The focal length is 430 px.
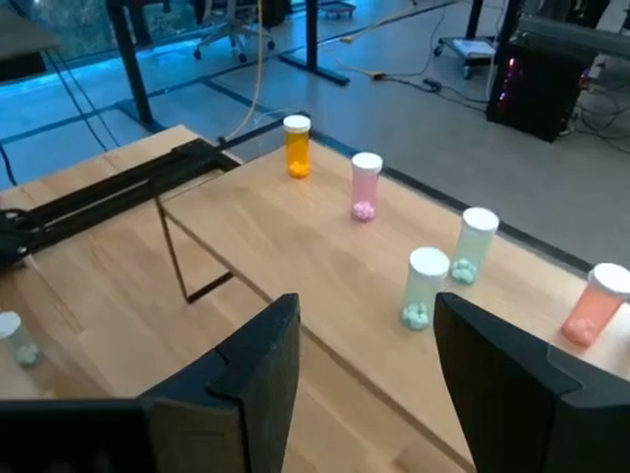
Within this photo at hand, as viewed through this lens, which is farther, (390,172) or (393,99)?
(393,99)

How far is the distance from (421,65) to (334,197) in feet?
11.242

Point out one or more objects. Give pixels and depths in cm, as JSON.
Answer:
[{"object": "orange bottle", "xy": [297, 146], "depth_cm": 43.9}]

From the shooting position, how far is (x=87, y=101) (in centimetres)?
297.1

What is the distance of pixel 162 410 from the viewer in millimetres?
38

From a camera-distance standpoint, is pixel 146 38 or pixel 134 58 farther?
pixel 146 38

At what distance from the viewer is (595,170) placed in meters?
2.287

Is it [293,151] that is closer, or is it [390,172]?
[293,151]

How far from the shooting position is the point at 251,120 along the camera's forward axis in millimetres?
2735

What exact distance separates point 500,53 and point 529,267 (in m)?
2.753

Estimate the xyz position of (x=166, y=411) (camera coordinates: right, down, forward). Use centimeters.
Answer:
(-1.3, 1.6, 3.8)

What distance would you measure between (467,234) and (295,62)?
348.8 cm

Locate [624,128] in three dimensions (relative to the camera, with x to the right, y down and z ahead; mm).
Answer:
(1965, -688, 2593)

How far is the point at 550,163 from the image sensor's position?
7.714ft

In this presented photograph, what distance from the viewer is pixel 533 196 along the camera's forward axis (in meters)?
2.116

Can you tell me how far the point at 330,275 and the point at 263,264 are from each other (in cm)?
5.8

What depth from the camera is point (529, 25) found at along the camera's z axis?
2589 millimetres

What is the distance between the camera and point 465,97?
9.890 ft
